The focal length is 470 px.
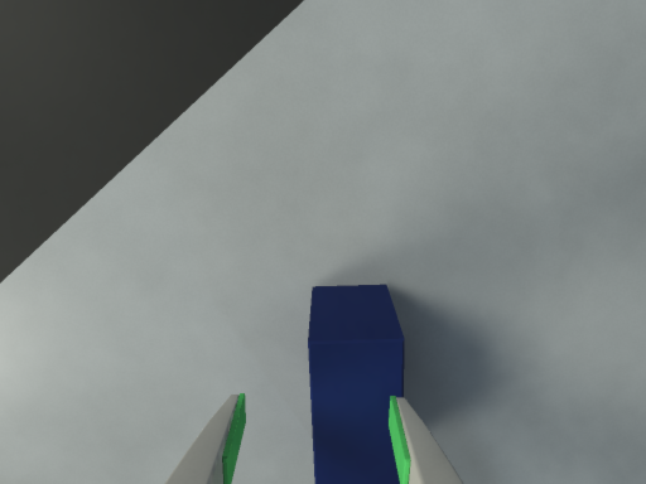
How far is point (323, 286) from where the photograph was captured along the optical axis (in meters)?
0.20

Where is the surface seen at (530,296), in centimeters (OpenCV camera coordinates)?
(9.0, 2.4, 20.4)

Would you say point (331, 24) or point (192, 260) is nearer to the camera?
point (331, 24)

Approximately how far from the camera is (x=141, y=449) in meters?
0.23

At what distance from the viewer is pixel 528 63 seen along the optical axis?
6.97 inches

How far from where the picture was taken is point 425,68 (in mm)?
178

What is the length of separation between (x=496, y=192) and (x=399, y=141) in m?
0.04

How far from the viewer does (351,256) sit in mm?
199

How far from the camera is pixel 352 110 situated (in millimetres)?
182

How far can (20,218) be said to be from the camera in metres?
0.20

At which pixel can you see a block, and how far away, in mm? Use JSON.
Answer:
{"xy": [353, 382], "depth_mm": 159}

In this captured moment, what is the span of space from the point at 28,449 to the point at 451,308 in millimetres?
214

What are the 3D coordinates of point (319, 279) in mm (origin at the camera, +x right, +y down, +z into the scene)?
(-1, 16, 202)

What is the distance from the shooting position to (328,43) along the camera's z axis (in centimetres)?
17.6

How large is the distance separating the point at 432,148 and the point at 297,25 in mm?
69

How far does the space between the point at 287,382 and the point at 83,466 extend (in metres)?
0.11

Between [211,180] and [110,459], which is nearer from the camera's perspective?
[211,180]
